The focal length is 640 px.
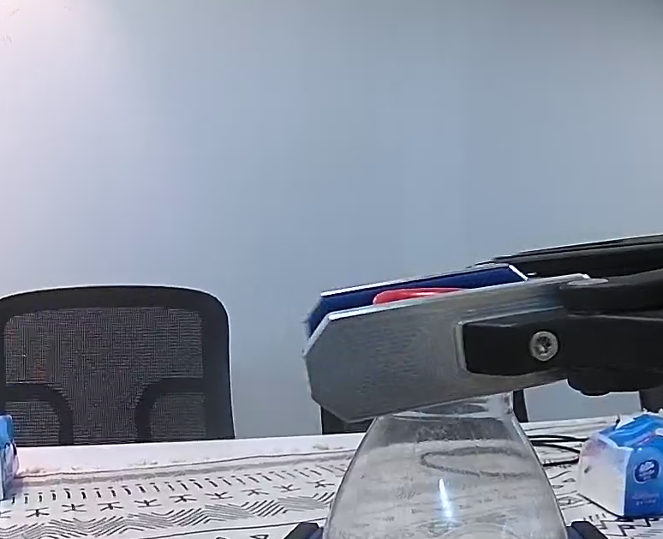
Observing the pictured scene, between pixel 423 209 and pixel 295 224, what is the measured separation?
0.420 meters

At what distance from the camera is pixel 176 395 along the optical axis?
1088 mm

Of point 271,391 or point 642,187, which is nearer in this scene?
point 271,391

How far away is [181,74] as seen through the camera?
1.868 m

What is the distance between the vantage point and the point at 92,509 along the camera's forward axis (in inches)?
22.79

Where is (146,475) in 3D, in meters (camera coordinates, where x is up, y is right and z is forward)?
(-0.242, -0.237, 0.736)

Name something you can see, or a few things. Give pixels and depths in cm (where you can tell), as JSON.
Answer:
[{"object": "black-and-white patterned tablecloth", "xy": [145, 518], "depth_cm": 55.5}, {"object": "clear plastic bottle", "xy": [439, 536]}, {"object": "tissue pack", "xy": [655, 466], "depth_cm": 52.2}, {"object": "cap", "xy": [403, 296]}]

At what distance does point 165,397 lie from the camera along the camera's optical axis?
1.085 meters

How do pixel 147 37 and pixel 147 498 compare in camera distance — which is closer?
pixel 147 498

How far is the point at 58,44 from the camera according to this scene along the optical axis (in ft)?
5.767

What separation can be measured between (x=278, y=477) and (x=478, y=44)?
1906 mm

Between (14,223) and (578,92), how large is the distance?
2.025 metres

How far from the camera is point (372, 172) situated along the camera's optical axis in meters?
1.998

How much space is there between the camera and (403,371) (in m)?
0.115

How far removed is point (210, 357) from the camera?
1.107 metres

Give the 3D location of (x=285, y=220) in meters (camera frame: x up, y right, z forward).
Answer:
(0.147, -0.138, 1.902)

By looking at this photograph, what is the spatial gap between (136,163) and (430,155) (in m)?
0.931

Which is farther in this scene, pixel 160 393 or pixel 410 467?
pixel 160 393
